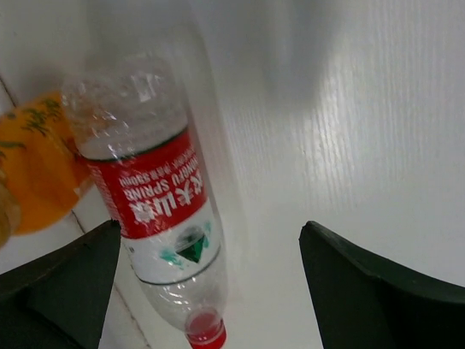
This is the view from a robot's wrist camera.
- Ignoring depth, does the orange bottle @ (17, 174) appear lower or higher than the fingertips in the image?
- higher
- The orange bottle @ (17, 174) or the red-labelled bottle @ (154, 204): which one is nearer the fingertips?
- the red-labelled bottle
